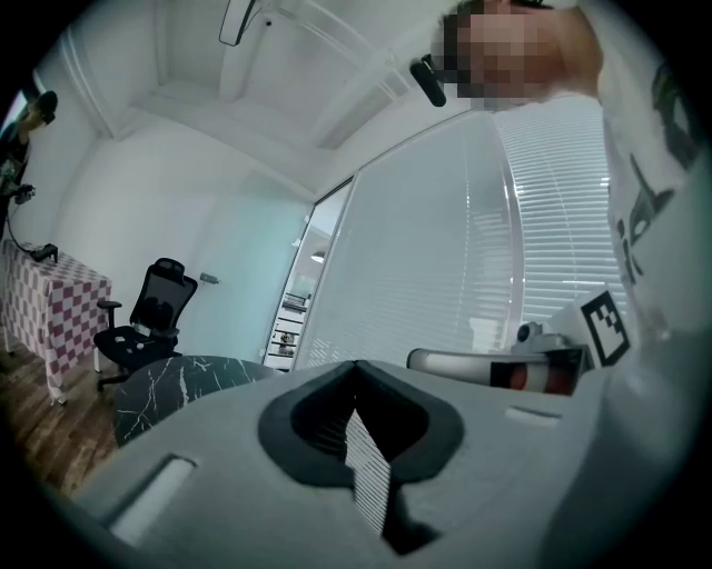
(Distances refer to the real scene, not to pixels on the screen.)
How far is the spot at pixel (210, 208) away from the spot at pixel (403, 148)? 6.2 ft
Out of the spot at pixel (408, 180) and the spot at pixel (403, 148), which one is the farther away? The spot at pixel (403, 148)
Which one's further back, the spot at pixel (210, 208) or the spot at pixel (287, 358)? The spot at pixel (287, 358)
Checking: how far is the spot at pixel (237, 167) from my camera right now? 4.7 ft
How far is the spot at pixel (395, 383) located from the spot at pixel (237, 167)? 7.8 ft
